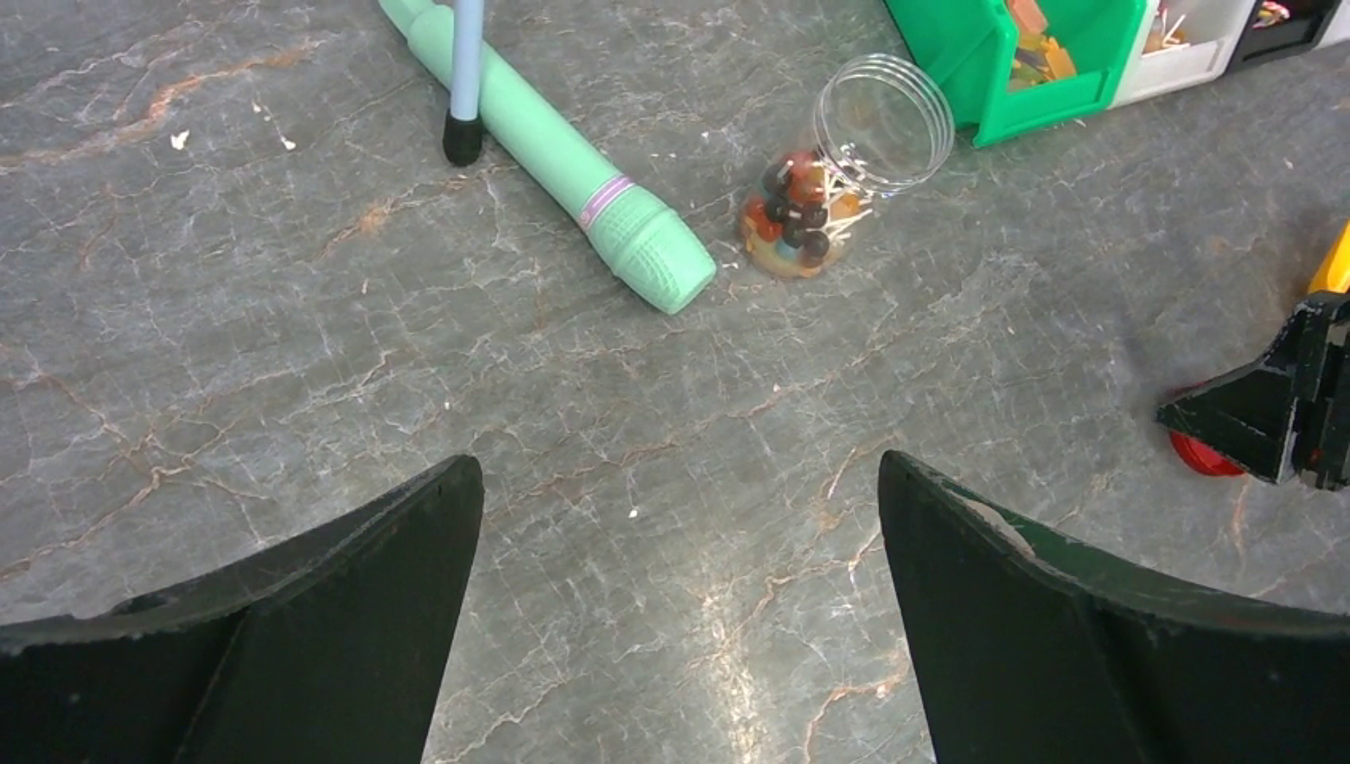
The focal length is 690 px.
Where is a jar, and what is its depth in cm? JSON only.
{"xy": [870, 144], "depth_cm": 30.2}
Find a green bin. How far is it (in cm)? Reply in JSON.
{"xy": [959, 32], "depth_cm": 41.9}
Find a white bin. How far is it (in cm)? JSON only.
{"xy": [1169, 70], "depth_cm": 47.8}
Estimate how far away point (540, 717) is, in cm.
31.5
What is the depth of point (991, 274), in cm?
44.3
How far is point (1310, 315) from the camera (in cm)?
32.2
